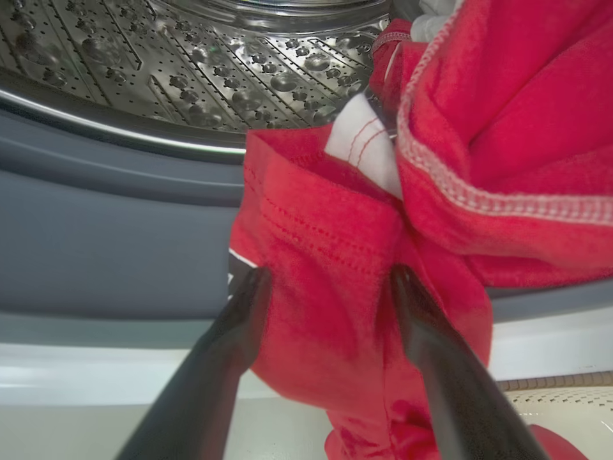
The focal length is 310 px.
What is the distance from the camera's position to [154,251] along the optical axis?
129mm

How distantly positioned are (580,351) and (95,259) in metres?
0.224

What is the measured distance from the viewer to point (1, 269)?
0.103 metres

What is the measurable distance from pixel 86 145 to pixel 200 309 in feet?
0.284

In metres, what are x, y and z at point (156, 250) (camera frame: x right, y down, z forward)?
(-0.060, 0.008, 0.129)

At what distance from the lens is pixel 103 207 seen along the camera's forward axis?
128 mm

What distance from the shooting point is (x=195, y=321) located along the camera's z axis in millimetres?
120

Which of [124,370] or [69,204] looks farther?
[124,370]

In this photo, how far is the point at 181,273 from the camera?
128 millimetres

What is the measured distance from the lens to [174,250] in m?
0.132

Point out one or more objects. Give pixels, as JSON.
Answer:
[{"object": "clothes", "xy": [496, 128]}, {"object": "grey rubber ring", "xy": [50, 224]}, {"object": "drum", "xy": [178, 64]}]

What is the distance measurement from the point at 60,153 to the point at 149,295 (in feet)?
0.229

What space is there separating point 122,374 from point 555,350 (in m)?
0.234

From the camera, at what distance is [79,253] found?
117 millimetres

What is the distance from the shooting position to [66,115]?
135mm

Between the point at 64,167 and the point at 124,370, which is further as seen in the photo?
the point at 124,370

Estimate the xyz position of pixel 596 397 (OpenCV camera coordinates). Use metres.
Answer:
(0.264, 0.154, 0.254)
